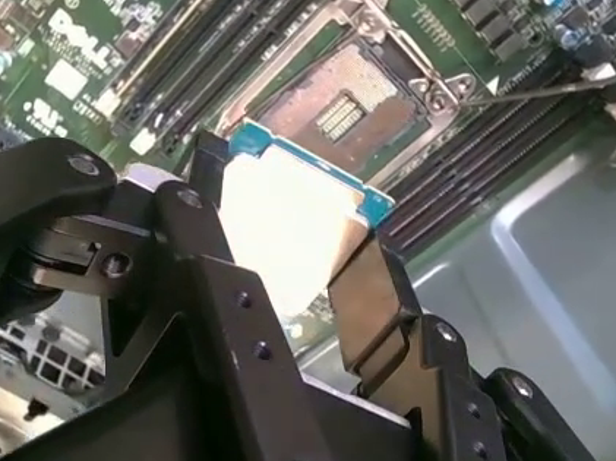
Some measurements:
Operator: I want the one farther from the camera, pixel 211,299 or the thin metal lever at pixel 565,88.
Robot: thin metal lever at pixel 565,88
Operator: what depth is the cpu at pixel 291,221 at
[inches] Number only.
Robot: 5.9
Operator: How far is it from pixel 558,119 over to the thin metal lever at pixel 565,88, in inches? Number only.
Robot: 2.2
